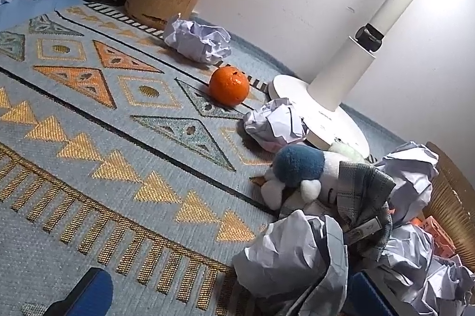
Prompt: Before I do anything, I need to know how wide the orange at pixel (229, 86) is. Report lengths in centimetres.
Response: Around 3.9 centimetres across.

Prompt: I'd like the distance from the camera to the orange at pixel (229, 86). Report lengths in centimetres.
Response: 25.2 centimetres.

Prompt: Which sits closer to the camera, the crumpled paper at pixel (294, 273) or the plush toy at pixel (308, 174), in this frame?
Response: The crumpled paper.

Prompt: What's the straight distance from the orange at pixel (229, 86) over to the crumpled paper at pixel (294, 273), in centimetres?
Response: It comes to 18.5 centimetres.

